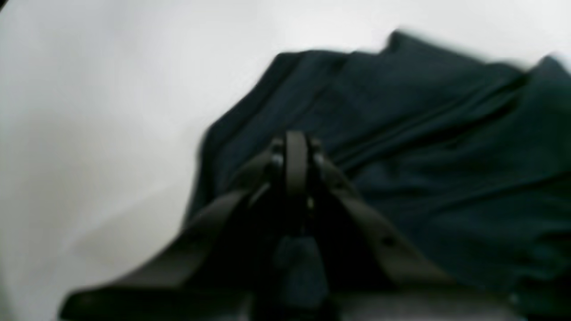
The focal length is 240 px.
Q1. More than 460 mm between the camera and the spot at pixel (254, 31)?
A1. No

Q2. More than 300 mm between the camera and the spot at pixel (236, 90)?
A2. No

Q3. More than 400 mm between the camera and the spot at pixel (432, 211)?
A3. No

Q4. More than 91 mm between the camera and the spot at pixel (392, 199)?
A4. Yes

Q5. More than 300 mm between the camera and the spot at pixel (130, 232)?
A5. No

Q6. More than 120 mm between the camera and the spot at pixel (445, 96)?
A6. Yes

